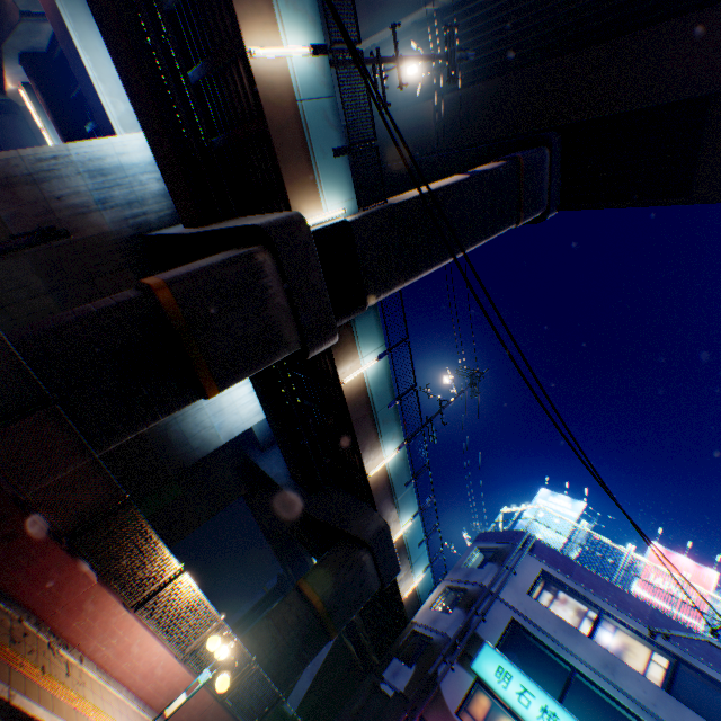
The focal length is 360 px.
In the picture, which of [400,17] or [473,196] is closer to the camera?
[473,196]

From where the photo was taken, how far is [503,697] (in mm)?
14477

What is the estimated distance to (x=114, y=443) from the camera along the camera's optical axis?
848cm

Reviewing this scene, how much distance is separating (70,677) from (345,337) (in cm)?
1062

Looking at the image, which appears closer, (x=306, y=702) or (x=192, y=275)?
(x=192, y=275)

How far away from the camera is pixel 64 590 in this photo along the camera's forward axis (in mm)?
6996

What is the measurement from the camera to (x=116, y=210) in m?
15.0

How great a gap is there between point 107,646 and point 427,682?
1340 cm

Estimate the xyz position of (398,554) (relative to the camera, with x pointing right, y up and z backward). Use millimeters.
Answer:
(2058, -10596, -19656)

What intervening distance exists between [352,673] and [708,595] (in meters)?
36.5

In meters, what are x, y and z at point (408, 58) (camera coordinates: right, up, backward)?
(1.71, 10.80, -12.87)

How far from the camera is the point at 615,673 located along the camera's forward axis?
14.5 metres

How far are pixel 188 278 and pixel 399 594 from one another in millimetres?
21094

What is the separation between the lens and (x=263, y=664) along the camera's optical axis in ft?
44.8

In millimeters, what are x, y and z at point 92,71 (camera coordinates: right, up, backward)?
(-10072, 10877, -13570)

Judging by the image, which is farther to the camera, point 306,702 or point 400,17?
point 306,702

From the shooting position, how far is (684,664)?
14.6 meters

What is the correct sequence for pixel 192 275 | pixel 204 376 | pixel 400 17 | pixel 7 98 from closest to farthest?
pixel 192 275 → pixel 204 376 → pixel 400 17 → pixel 7 98

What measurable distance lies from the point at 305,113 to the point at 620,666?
76.6ft

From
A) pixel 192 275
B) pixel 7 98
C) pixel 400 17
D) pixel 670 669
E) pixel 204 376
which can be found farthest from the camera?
pixel 7 98

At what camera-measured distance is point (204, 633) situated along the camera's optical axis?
9.60 m

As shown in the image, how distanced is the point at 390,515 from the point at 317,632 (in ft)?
19.0

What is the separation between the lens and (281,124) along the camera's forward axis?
9914 millimetres
